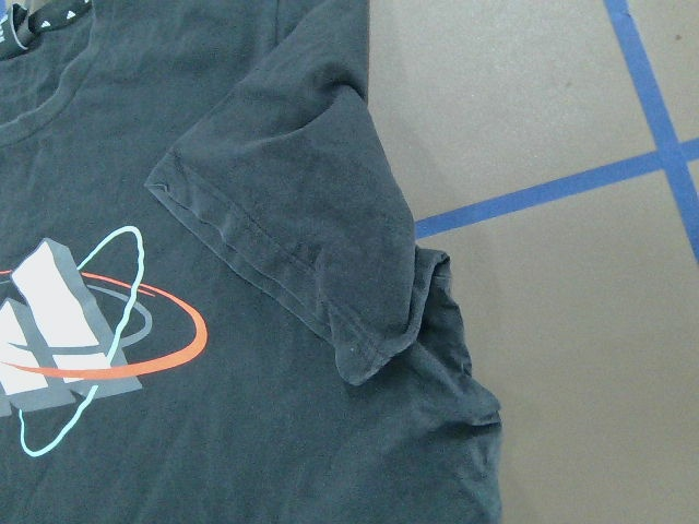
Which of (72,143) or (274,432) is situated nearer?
(274,432)

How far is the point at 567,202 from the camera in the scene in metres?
0.257

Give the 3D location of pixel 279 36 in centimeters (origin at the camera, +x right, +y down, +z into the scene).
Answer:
(-4.4, -13.8, 31.2)

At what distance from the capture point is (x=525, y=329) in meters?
0.256

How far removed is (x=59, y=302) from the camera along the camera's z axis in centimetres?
34.0

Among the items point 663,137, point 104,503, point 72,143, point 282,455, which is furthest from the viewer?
point 72,143

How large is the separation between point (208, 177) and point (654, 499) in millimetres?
284

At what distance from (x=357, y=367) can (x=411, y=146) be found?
0.410ft

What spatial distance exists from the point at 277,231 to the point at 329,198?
3.6cm

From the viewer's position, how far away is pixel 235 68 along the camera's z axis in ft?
1.046

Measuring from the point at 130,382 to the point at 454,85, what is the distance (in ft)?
0.867

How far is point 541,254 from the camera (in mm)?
258

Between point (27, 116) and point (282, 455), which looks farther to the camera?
point (27, 116)

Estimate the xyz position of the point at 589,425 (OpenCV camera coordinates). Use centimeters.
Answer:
(11.5, 7.9, 24.3)

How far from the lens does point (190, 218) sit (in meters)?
0.315

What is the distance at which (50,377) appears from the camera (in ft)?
1.099

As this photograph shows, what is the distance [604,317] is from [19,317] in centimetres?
36.7

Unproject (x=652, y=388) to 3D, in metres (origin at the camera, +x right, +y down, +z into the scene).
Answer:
(0.142, 0.060, 0.237)

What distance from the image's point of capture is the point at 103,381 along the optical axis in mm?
323

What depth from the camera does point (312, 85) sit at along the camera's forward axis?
11.03 inches

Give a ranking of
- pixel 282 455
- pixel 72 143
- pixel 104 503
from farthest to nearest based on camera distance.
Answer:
pixel 72 143 > pixel 104 503 > pixel 282 455

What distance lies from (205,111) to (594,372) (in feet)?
0.884

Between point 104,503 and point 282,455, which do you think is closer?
point 282,455
